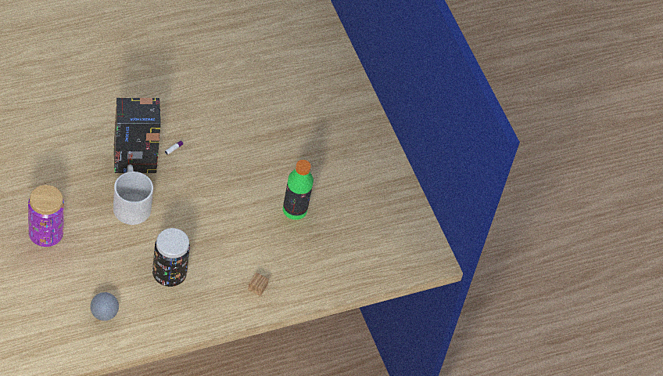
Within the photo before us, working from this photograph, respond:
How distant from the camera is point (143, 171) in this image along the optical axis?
12.896 feet

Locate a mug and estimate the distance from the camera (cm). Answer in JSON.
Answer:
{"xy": [133, 197], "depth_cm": 389.0}

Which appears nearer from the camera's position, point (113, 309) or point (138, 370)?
point (113, 309)

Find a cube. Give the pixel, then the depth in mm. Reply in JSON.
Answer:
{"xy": [258, 284], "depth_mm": 3773}

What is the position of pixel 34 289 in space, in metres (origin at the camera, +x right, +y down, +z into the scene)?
(-0.596, 0.203, 3.734)

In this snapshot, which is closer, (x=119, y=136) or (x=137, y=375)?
(x=119, y=136)

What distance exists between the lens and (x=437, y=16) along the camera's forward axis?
3707mm

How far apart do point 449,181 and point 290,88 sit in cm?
47.8

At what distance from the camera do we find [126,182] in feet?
12.66

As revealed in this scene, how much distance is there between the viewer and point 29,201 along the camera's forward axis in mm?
3721

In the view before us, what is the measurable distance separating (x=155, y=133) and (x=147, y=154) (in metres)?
0.07

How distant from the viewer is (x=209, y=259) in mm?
3829

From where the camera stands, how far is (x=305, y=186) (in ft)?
12.55

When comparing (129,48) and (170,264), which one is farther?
(129,48)

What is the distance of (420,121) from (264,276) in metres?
0.48

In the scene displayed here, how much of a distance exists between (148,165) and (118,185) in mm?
101

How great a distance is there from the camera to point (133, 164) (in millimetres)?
3905

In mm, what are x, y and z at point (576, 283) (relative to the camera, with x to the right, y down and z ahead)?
(622, 241, 4725)

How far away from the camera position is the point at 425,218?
395.9cm
